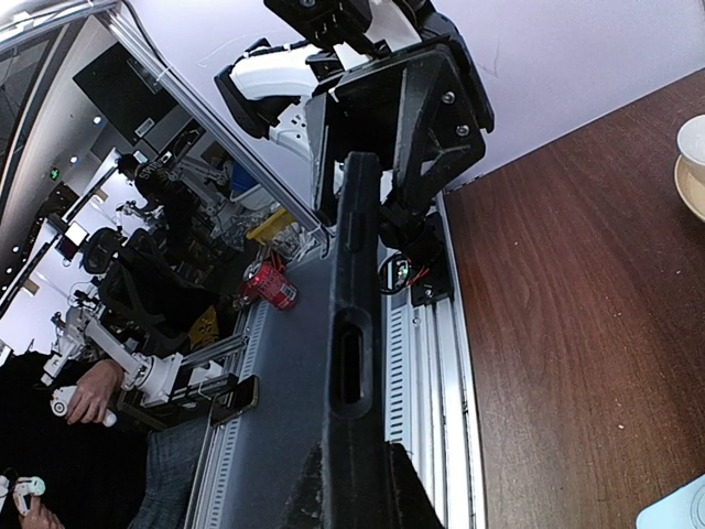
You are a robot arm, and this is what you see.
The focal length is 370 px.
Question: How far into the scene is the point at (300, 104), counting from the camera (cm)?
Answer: Somewhere near 49.3cm.

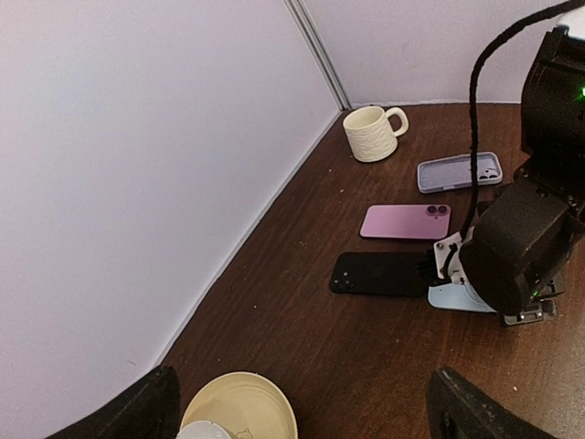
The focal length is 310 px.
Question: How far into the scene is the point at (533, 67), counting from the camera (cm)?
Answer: Somewhere near 13.7cm.

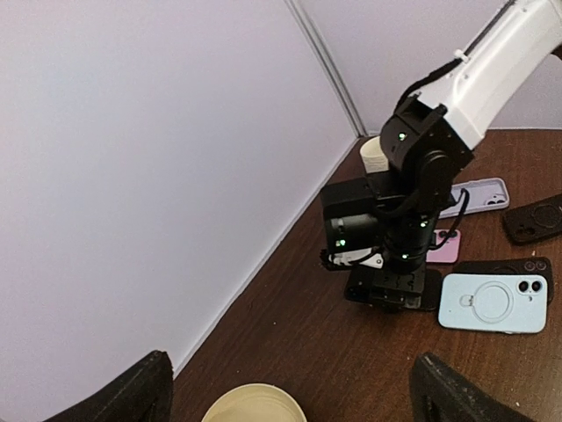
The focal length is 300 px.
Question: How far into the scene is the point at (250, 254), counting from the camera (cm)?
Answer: Somewhere near 67.1cm.

